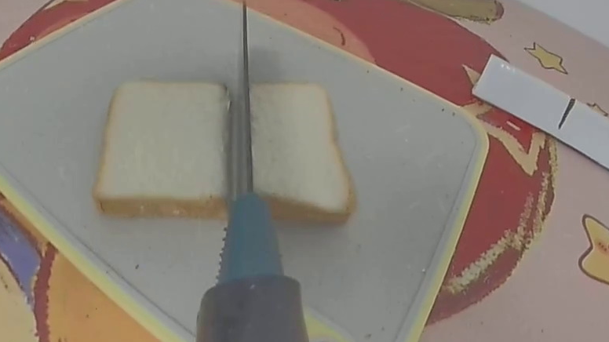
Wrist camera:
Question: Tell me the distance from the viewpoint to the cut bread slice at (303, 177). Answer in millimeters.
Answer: Around 172 mm.

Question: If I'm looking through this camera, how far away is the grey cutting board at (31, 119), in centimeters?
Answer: Around 19.2 cm.

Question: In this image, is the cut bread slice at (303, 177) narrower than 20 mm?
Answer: No.

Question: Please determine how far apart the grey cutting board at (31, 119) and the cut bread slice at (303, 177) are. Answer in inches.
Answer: Around 5.5 in.

